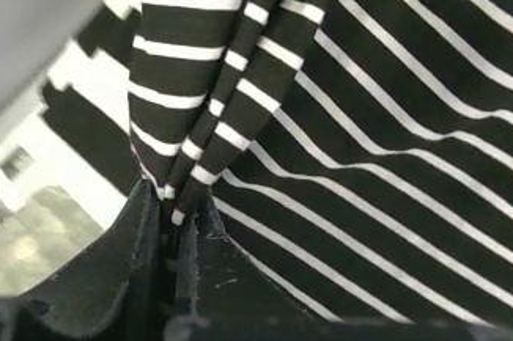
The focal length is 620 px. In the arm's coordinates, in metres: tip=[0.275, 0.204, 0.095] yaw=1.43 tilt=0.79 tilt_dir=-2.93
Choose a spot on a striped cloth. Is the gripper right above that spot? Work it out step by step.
Striped cloth: at (420, 43)
Going straight down, the gripper lands at: (229, 165)
Offset right in the picture: about 0.053 m
Offset up in the picture: about 0.038 m
Picture right, in the arm's axes = (cos(yaw), sin(yaw)) = (cos(1.43), sin(1.43)) = (0.140, 0.990)
Picture up, in the arm's axes = (-sin(yaw), cos(yaw)) = (-0.990, 0.140)
Move = offset right * picture right + offset up * picture up = 0.053 * (0.140, 0.990) + 0.038 * (-0.990, 0.140) = (-0.030, 0.058) m
Target = tip + move = (0.275, 0.204) + (-0.030, 0.058) = (0.245, 0.262) m
Length of the move = sqrt((-0.030)^2 + 0.058^2) = 0.065 m
Lined up (within 0.02 m)? 0.065 >= 0.02, so no
